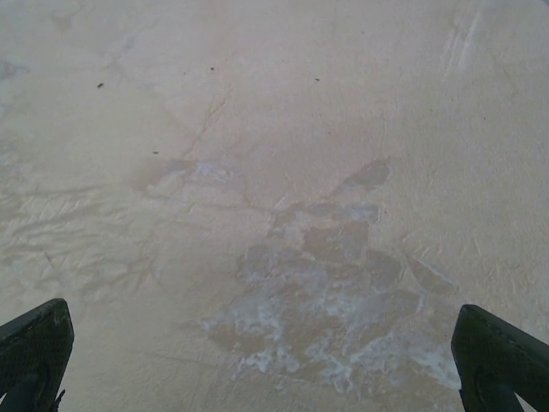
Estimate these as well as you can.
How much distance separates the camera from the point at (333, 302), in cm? 15.8
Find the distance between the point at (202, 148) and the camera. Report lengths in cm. 20.6
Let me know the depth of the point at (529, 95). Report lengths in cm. 22.2
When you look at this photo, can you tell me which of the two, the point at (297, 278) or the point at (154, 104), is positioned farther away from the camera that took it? point at (154, 104)
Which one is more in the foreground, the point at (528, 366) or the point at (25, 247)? point at (528, 366)
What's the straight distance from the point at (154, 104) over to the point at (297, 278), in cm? 13.5
